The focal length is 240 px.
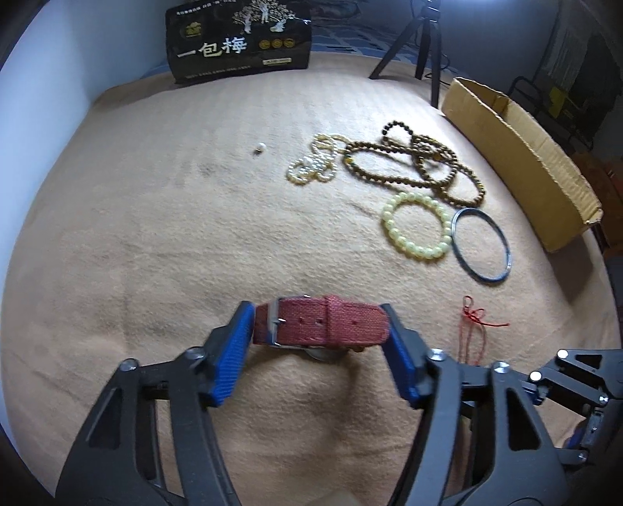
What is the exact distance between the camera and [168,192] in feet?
0.577

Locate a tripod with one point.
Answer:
(424, 46)

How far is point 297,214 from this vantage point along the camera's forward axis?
17.0cm

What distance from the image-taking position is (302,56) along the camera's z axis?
31.1 cm

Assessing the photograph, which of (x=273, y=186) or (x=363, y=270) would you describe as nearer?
(x=363, y=270)

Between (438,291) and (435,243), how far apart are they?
3.8 cm

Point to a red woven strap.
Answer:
[322,325]

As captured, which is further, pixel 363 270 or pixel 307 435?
pixel 363 270

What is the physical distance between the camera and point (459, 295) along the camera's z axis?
0.144 meters

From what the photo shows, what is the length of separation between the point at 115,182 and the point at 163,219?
0.102 m

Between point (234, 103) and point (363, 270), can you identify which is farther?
point (234, 103)

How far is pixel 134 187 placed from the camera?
0.178 m

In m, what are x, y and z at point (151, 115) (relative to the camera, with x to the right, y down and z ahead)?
(-0.228, -0.185, 0.247)

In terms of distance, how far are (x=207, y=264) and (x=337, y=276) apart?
8.4cm

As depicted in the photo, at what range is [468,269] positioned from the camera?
153 mm

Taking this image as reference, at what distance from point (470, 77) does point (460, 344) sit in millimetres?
837

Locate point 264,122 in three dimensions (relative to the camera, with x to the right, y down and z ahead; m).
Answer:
(-0.051, -0.131, 0.230)

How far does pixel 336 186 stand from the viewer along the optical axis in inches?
7.32

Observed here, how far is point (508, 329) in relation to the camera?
0.427 ft
